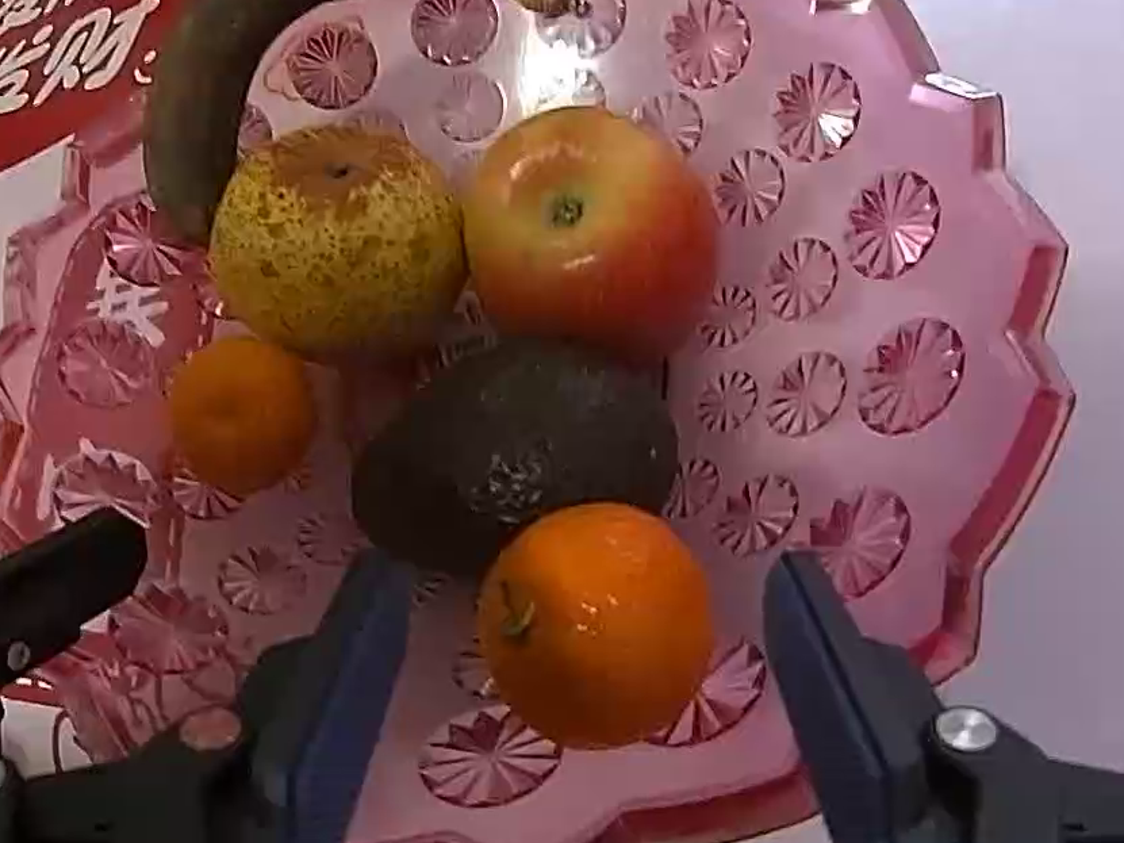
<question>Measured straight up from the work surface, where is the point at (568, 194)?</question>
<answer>It's 0.057 m up.</answer>
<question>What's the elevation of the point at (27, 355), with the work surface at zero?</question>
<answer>Its height is 0.064 m.</answer>
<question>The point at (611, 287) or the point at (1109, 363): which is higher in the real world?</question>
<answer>The point at (611, 287) is higher.</answer>
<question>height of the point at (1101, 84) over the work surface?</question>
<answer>It's 0.000 m up.</answer>
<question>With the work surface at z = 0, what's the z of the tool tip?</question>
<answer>I'd estimate 0.082 m.</answer>
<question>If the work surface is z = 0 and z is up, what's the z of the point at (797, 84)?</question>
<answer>Its height is 0.045 m.</answer>
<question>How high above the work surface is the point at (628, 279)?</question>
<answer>Its height is 0.050 m.</answer>
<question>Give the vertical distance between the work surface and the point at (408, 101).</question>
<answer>It's 0.028 m up.</answer>
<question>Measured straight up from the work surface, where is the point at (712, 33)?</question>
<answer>It's 0.044 m up.</answer>
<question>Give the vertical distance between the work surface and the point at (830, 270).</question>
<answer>It's 0.031 m up.</answer>
